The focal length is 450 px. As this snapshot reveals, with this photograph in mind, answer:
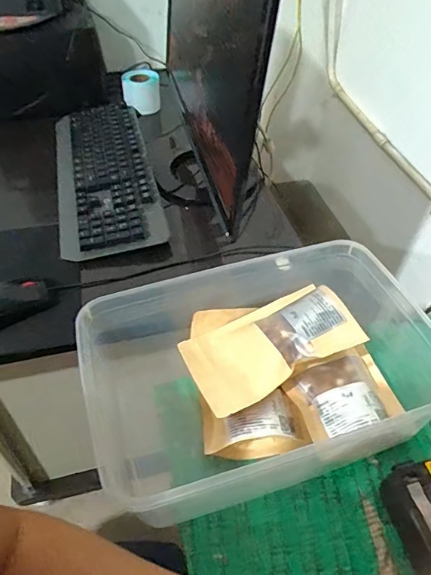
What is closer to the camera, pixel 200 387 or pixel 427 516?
pixel 427 516

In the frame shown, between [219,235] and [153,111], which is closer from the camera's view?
[219,235]

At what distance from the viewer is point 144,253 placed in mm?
686

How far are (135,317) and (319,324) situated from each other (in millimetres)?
222

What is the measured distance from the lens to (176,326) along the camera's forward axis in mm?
604

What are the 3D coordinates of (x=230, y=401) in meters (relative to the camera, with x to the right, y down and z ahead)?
(0.016, 0.124, 0.498)

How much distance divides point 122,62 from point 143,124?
23.5cm

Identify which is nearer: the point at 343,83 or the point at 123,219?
the point at 123,219

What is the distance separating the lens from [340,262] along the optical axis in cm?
59.5

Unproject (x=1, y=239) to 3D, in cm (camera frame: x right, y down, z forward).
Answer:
(-32.9, -7.3, 69.7)

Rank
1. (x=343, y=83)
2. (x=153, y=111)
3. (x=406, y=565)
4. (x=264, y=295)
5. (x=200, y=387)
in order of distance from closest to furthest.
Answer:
(x=406, y=565)
(x=200, y=387)
(x=264, y=295)
(x=153, y=111)
(x=343, y=83)

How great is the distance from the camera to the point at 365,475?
0.497 metres

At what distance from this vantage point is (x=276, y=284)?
60.0 cm

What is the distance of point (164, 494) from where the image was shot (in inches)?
14.64

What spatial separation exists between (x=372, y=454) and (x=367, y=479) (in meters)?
0.029

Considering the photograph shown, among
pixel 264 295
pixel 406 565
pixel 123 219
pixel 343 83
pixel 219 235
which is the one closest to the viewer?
pixel 406 565

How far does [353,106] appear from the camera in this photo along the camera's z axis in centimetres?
124.6

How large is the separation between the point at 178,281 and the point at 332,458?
0.260 metres

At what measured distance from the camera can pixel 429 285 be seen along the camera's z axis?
1.039 meters

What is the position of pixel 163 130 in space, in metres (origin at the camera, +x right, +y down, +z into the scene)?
(-0.123, -0.372, 1.080)

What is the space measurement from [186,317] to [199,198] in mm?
284

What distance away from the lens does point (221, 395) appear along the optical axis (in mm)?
515

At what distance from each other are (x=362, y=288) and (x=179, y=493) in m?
0.372
